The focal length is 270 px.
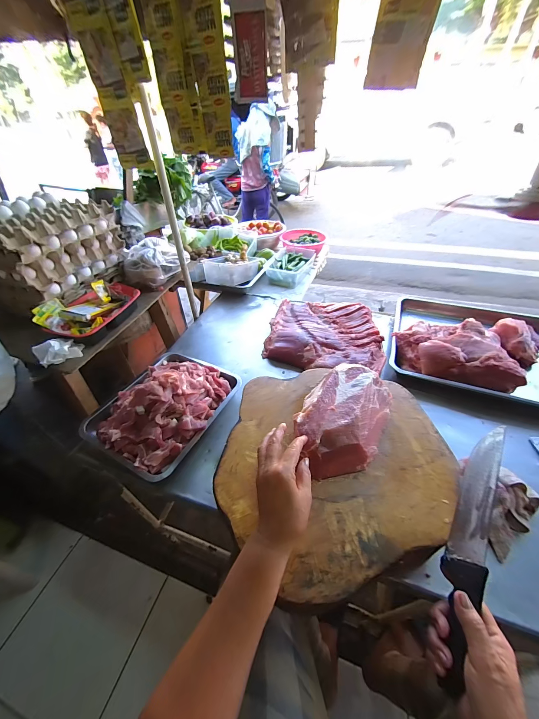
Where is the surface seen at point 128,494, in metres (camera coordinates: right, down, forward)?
(-0.395, 0.378, 0.753)

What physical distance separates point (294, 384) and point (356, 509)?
26.8 cm

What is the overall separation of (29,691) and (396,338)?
1565 mm

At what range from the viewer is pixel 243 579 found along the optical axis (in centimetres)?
32.3

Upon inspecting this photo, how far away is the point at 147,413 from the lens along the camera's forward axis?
569mm

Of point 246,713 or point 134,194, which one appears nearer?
point 246,713

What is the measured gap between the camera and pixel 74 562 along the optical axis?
39.69 inches

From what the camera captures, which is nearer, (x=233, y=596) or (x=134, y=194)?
(x=233, y=596)

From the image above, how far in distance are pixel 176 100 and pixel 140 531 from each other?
1.33 m

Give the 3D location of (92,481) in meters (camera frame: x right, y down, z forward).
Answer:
(-0.744, 0.511, 1.130)

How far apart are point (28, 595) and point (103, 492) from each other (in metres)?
0.35

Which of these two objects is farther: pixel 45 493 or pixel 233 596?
pixel 45 493

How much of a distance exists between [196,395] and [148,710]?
43.8 centimetres

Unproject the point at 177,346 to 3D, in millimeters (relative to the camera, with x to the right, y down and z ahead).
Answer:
(-291, -42, 852)

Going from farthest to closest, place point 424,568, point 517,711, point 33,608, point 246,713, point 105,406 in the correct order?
point 33,608 > point 105,406 > point 424,568 > point 246,713 > point 517,711

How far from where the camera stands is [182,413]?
1.902 ft

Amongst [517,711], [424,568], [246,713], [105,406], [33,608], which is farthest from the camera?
[33,608]

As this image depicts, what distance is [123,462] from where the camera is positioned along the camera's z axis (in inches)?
20.77

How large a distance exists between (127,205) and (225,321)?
73.2 cm

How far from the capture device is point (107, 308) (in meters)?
0.68

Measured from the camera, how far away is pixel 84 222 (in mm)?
686

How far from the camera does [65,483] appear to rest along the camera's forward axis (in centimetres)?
106.4

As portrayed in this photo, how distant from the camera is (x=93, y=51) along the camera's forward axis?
539mm
